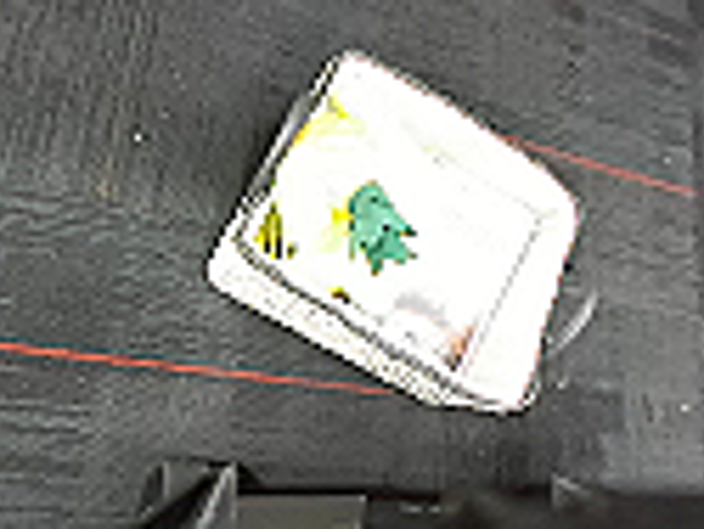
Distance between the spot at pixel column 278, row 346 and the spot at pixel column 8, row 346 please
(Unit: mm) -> Best guess: 322 mm.
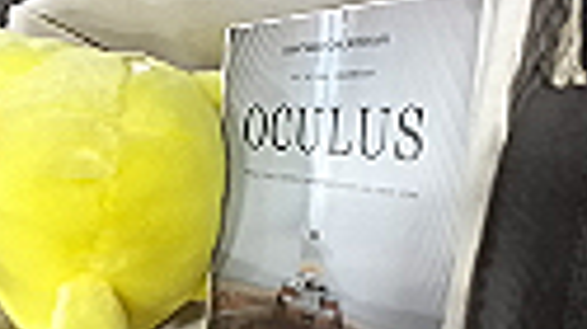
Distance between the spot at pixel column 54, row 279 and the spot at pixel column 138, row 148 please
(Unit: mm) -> Best guess: 91 mm.
